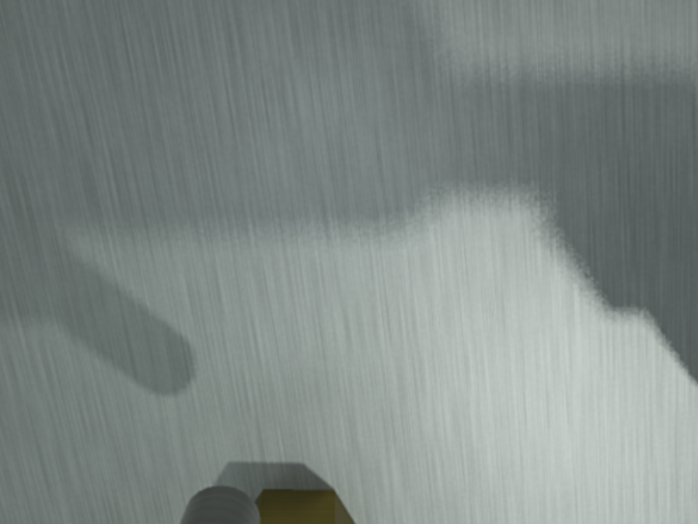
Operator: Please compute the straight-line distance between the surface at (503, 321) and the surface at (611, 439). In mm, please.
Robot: 35 mm
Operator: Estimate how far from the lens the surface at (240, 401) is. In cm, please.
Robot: 12.8 cm
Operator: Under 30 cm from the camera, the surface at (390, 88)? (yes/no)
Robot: Yes
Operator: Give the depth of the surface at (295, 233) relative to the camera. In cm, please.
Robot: 12.0 cm
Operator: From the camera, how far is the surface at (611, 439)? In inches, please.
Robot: 5.2 in
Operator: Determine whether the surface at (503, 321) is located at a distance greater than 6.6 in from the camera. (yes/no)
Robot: No
